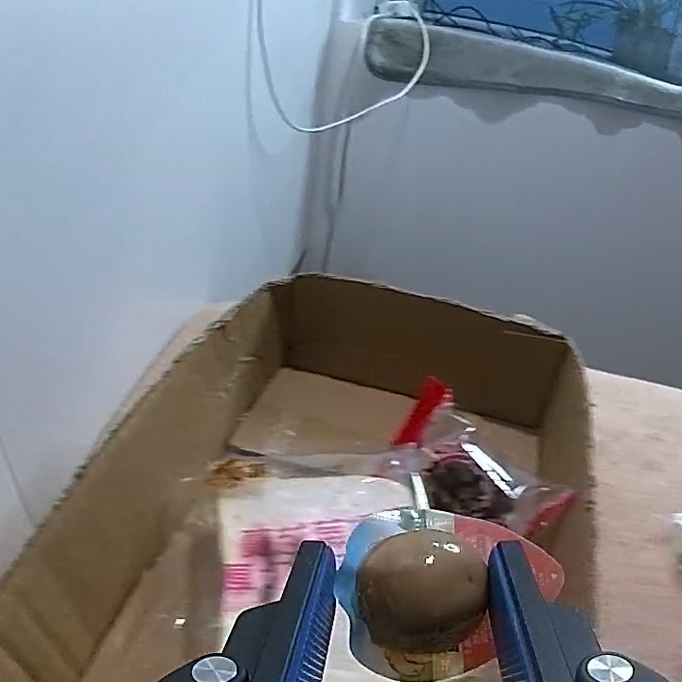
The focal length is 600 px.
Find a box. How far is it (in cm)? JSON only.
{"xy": [109, 598], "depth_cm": 19.5}
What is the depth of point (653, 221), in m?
0.732
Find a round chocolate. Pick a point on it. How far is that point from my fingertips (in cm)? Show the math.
Where the fingertips would meet: pixel (411, 561), depth ~ 13.1 cm
Round chocolate: pixel (420, 589), depth ~ 11.0 cm
Ahead = object depth - fingertip depth = 11.0 - 13.1 = -2.1 cm
Right of the fingertips ~ 0.2 cm
Down from the fingertips ~ 0.0 cm
Straight-line distance = sqrt(ahead**2 + right**2 + down**2) = sqrt((-2.1)**2 + 0.2**2 + 0.0**2) = 2.1 cm
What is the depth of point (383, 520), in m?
0.127
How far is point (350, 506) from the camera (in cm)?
21.6
